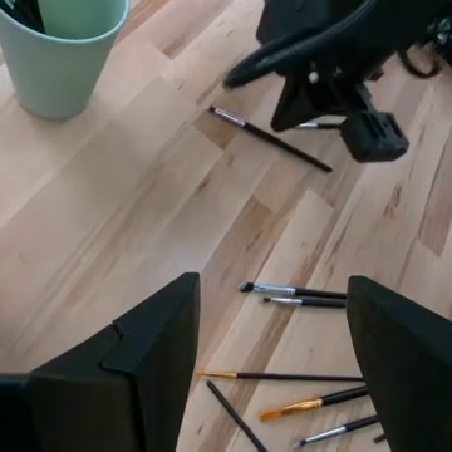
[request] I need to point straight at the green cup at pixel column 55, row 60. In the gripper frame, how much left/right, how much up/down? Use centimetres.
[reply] The gripper should go 12.3 centimetres left and 6.8 centimetres up.
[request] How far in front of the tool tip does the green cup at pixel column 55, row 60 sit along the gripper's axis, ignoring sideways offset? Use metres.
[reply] I'd say 0.171 metres.
